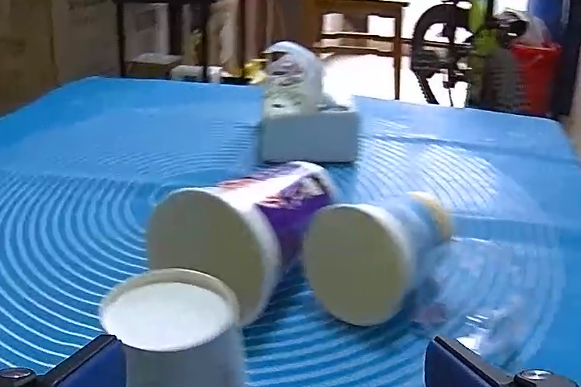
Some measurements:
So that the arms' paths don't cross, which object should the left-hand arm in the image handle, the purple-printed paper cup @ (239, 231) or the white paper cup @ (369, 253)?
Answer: the purple-printed paper cup
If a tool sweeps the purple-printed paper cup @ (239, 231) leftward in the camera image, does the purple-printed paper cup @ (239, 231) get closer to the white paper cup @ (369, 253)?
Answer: no
